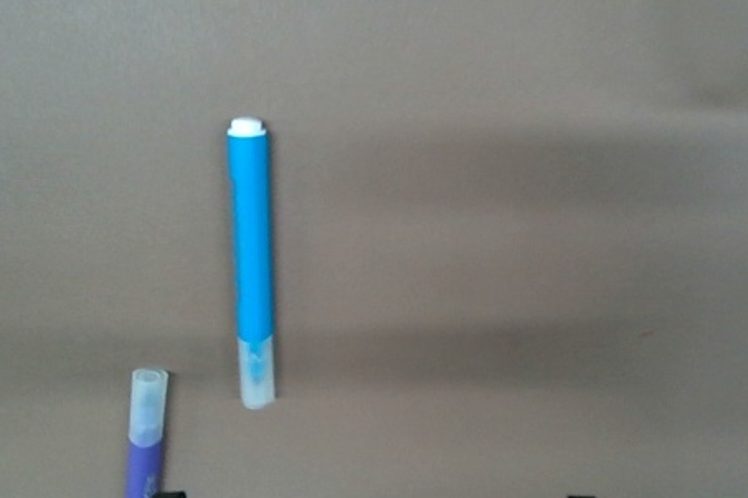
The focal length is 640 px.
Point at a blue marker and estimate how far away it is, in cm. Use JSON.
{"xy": [248, 137], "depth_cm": 25.8}
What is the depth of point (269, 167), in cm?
27.4
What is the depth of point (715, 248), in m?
0.297
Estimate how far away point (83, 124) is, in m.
0.264
